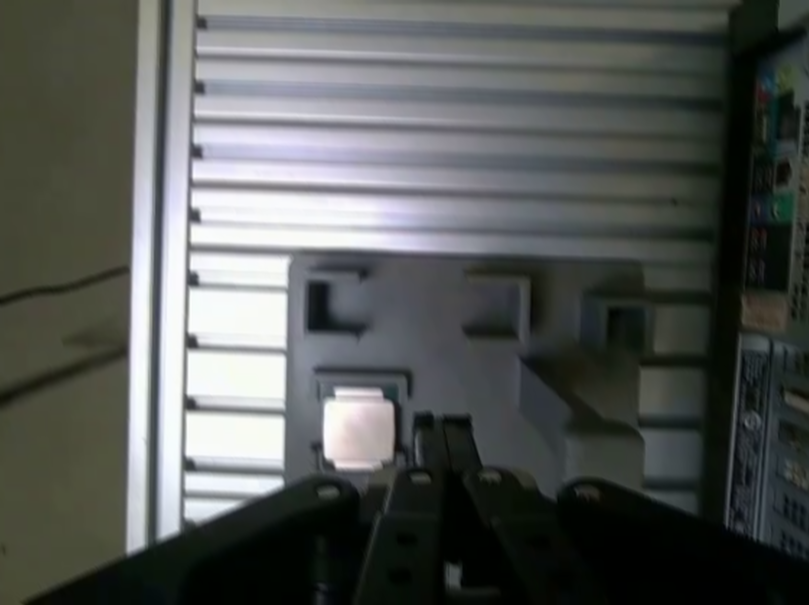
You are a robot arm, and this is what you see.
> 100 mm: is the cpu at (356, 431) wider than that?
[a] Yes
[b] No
b
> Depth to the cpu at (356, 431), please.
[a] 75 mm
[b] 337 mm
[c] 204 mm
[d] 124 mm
b
